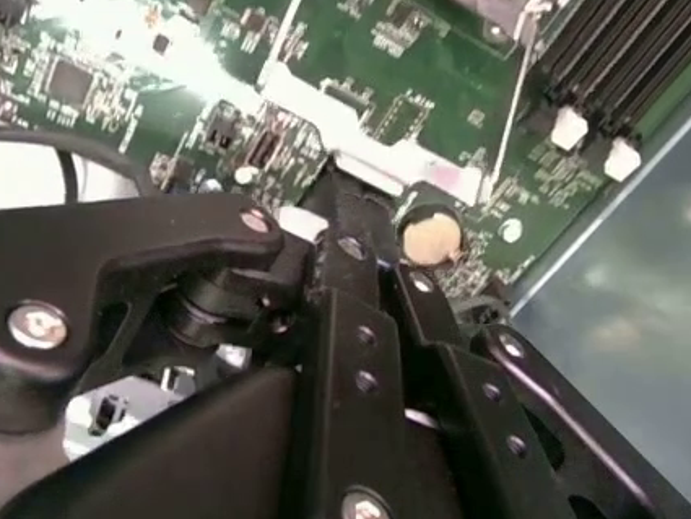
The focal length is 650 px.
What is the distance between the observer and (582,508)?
0.103 metres

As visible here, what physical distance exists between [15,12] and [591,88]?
16.5cm

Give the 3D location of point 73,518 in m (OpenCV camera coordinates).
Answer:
(-0.023, 0.022, 0.054)

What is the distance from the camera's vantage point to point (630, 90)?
0.638ft

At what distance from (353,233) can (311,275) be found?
0.024m

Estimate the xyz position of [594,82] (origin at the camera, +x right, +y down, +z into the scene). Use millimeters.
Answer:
(71, -51, 189)

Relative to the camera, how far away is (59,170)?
0.693ft

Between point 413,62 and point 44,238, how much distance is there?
133 millimetres

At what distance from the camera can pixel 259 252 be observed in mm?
109

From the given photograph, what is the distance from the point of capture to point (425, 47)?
184 mm

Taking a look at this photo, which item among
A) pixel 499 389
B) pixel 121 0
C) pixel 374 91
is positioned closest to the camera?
pixel 499 389

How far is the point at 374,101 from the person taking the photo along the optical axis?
0.193m

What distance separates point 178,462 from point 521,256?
0.600ft

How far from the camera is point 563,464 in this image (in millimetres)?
106

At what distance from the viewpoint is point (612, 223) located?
209 millimetres

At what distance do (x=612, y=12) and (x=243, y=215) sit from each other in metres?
0.128

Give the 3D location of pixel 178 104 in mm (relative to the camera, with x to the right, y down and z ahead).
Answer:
(-50, -46, 189)

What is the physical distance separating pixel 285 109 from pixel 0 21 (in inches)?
3.29

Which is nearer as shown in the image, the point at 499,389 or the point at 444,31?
the point at 499,389

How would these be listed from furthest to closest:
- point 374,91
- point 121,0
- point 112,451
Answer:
point 374,91, point 121,0, point 112,451

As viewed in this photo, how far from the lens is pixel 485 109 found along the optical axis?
0.197m

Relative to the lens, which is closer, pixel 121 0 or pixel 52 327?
pixel 52 327

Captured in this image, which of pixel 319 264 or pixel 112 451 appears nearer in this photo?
pixel 112 451
